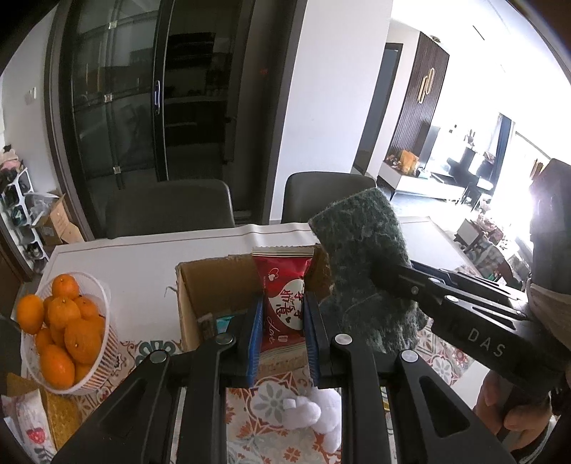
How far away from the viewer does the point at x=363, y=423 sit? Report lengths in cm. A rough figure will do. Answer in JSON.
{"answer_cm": 4}
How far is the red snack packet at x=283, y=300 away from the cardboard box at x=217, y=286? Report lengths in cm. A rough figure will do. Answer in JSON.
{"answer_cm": 25}
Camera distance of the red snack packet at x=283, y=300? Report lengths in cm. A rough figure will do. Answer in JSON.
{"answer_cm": 11}
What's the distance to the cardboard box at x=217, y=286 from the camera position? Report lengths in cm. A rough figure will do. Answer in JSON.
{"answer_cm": 33}
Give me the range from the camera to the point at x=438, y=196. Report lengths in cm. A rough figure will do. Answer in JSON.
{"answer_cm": 274}
